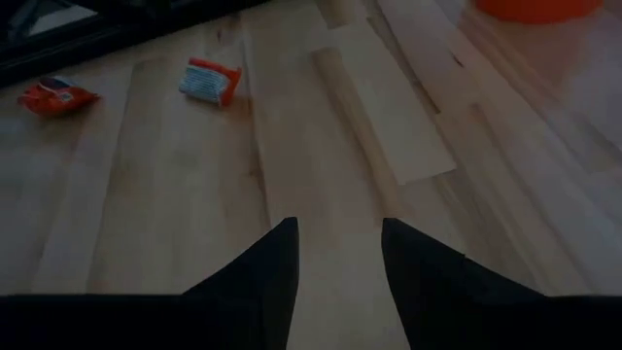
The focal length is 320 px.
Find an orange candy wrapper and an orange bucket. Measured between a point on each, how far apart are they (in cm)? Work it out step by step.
Orange candy wrapper: at (54, 97), depth ≈ 31.7 cm
Orange bucket: at (536, 14), depth ≈ 27.2 cm
Offset across the image ≈ 46.1 cm
Depth offset = 31.7 - 27.2 = 4.5 cm
Distance = √(offset across the image² + depth offset²) = √(46.1² + 4.5²) = 46.3 cm
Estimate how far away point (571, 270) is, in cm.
16.8
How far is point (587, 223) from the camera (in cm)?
18.0
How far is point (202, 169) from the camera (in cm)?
26.0
